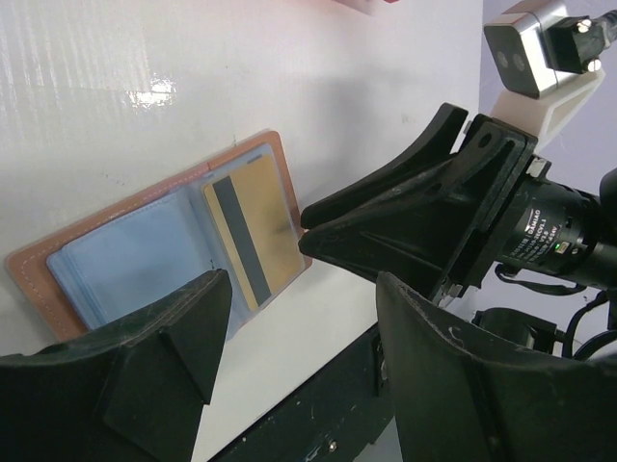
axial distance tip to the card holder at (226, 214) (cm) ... 6.3
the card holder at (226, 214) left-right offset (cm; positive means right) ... -4.6
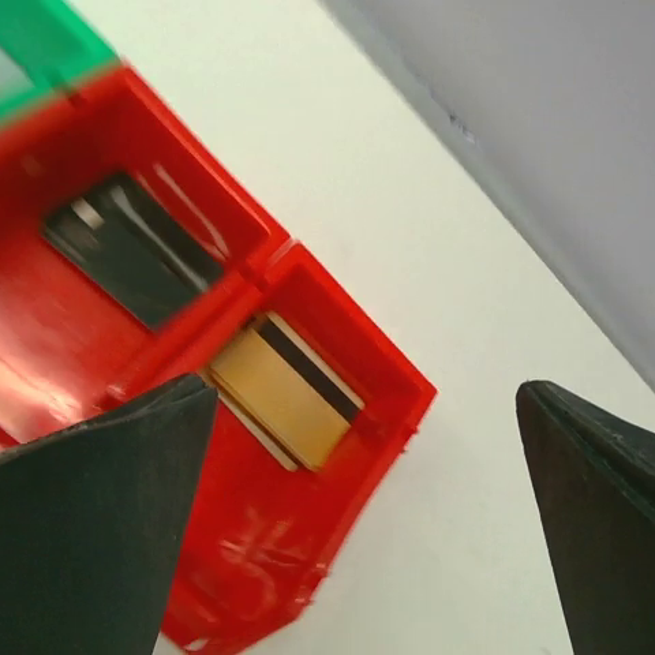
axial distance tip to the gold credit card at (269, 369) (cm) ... 10.6
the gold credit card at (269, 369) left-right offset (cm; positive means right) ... -6.1
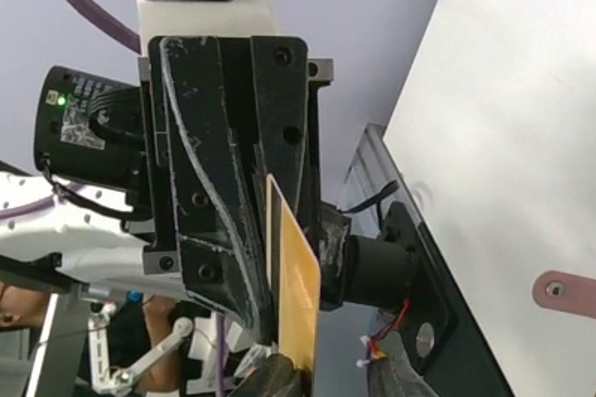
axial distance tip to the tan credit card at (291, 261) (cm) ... 1.5
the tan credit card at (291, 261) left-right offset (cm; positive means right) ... -1.1
